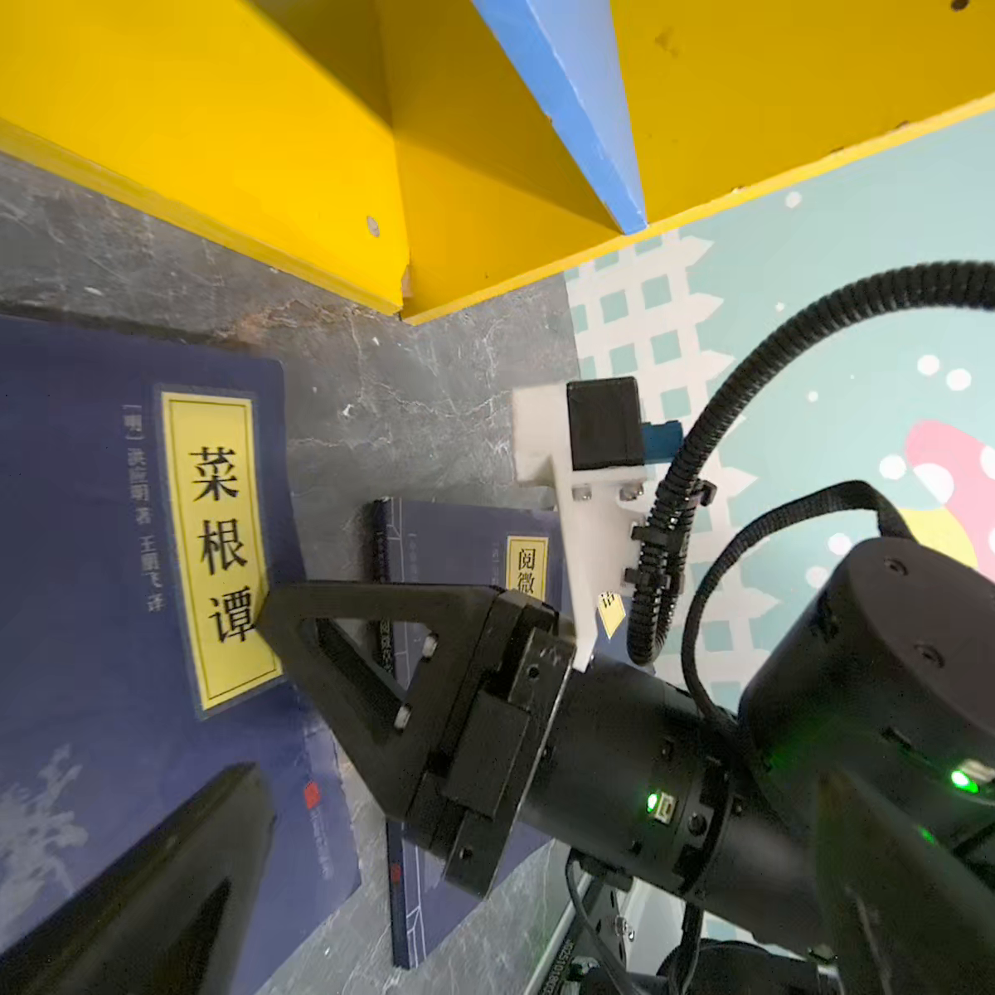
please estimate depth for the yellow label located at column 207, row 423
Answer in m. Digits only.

0.188

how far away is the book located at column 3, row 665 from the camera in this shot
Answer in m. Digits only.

0.133

